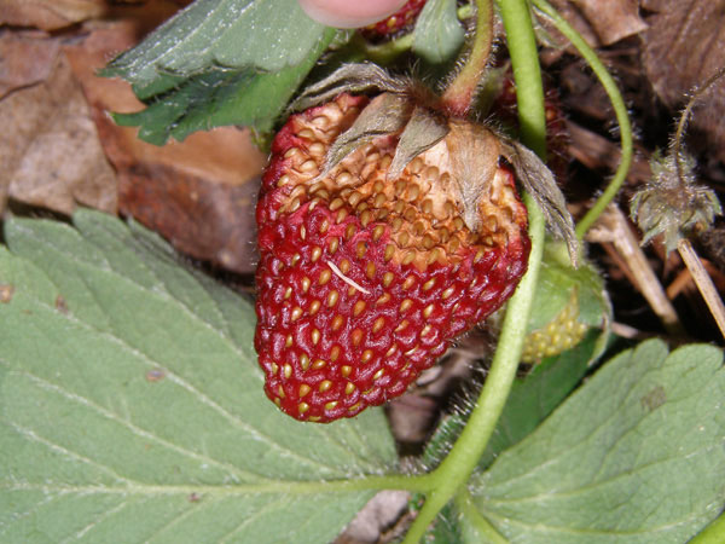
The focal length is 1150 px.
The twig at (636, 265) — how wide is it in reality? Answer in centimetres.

about 0.2 centimetres

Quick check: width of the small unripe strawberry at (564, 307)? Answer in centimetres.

about 1.0 centimetres

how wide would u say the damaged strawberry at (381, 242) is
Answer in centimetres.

about 3.0 centimetres

